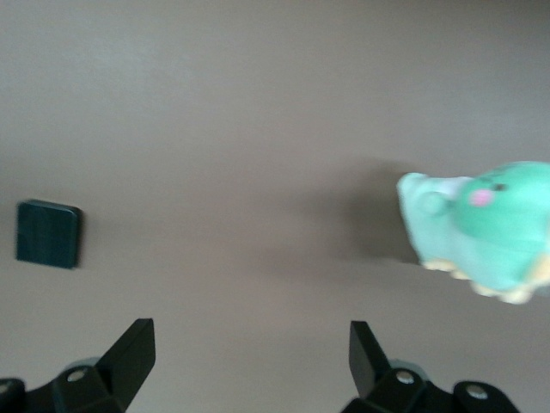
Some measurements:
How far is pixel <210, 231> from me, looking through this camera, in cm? 45.1 cm
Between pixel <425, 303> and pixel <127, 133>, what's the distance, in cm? 47.6 cm
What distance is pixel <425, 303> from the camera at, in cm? 48.9 cm
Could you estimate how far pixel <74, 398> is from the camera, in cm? 9.5 cm
